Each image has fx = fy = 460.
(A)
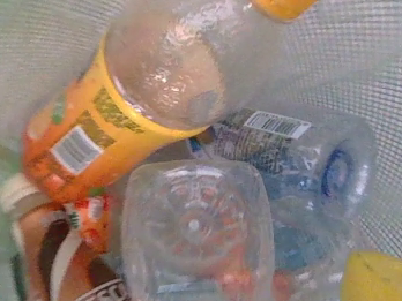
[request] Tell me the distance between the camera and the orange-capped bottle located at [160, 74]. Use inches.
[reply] 6.5
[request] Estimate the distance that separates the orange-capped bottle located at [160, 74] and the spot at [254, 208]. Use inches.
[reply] 2.4
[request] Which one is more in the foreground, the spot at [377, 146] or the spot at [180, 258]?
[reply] spot at [180, 258]
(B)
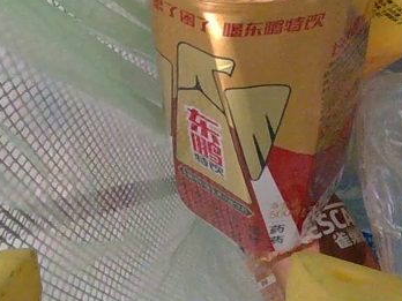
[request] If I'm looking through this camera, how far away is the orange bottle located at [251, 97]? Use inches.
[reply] 4.8
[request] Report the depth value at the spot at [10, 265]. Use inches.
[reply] 3.1
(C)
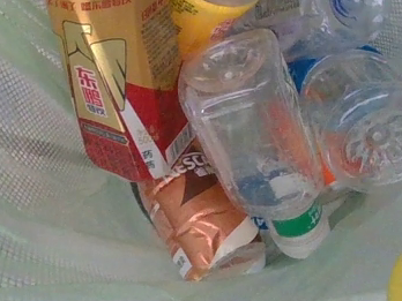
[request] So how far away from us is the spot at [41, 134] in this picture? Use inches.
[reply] 10.2
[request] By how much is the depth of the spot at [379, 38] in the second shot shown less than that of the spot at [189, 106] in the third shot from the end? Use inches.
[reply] 1.3
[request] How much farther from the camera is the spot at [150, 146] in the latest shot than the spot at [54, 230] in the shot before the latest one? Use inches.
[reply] 3.9
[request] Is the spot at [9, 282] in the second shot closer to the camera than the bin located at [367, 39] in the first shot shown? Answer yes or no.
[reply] yes
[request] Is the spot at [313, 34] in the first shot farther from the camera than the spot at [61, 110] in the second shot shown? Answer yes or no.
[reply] yes
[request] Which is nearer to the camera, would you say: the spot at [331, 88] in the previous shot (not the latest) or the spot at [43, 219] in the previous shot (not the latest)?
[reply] spot at [331, 88] in the previous shot (not the latest)
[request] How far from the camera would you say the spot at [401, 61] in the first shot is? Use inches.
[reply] 6.6
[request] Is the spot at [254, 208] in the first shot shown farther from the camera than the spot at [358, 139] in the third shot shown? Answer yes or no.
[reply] no
